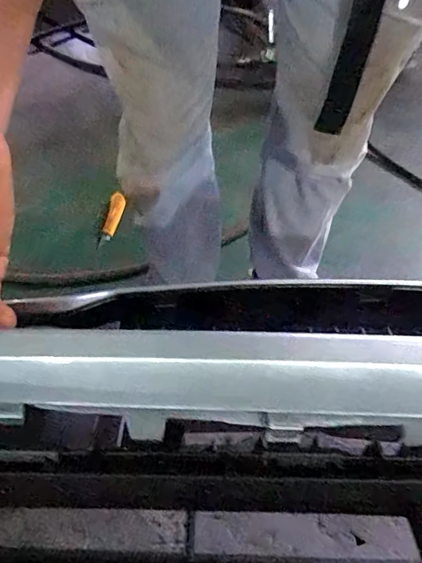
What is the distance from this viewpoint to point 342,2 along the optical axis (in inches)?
18.20

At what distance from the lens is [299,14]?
49.9cm

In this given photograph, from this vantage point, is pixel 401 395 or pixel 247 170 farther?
pixel 247 170

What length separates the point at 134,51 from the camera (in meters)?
0.489

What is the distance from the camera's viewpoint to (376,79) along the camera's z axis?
0.515m

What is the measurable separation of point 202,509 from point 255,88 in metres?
1.387

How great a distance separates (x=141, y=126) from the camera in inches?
21.06

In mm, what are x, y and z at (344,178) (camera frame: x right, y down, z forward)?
(173, -137, 618)

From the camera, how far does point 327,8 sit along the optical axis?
47.5 cm

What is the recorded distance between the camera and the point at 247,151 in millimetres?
1442

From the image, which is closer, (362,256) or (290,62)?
(290,62)

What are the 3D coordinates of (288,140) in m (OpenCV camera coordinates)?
(0.097, -0.181, 0.595)

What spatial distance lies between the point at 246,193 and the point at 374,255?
0.519 meters

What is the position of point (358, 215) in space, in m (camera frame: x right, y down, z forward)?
(0.345, -0.160, 1.117)

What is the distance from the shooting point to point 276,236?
727mm

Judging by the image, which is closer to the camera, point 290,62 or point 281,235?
point 290,62

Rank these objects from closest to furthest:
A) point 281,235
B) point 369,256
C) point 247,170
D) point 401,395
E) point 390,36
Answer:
point 401,395 < point 390,36 < point 281,235 < point 369,256 < point 247,170

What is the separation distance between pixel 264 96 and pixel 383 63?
95.4cm

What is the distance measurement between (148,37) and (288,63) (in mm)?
168

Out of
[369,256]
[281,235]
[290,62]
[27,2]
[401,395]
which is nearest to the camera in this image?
[401,395]

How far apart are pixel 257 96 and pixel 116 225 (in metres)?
0.655

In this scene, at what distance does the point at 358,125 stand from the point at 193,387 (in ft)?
1.491

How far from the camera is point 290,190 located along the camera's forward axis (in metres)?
0.667
